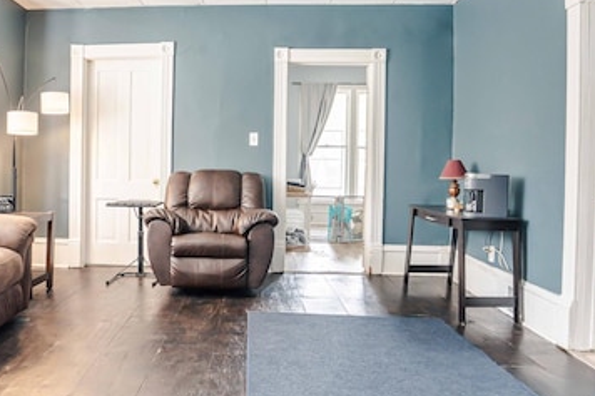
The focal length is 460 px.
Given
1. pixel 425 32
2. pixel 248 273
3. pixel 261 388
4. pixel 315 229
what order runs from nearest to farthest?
1. pixel 261 388
2. pixel 248 273
3. pixel 425 32
4. pixel 315 229

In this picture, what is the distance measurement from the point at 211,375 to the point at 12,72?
3432mm

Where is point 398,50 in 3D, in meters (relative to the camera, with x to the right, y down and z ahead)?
(0.89, -1.38, 4.44)

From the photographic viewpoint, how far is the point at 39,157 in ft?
13.4

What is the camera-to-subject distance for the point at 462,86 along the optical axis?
14.2 ft

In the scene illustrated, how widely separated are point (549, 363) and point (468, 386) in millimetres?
658

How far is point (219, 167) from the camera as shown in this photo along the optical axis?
14.2ft

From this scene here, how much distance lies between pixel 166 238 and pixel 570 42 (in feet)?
9.47

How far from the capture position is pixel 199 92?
424 cm

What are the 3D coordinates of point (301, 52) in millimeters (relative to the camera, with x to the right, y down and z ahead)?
(7, -1373, 4329)

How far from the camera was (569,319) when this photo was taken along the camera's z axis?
9.69 ft

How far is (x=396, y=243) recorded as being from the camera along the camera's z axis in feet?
15.0

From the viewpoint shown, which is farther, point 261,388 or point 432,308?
point 432,308

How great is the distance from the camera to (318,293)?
381 centimetres

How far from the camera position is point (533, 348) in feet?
9.64

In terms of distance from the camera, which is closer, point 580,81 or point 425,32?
point 580,81

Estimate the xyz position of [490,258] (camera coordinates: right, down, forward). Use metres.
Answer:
(1.40, 0.44, 3.81)

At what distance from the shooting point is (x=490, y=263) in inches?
151

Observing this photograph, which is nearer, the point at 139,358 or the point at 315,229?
the point at 139,358

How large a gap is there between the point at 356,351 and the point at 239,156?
2265 millimetres

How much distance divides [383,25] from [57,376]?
389 cm

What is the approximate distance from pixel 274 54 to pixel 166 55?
3.38ft

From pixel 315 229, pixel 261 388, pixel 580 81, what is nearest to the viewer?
pixel 261 388
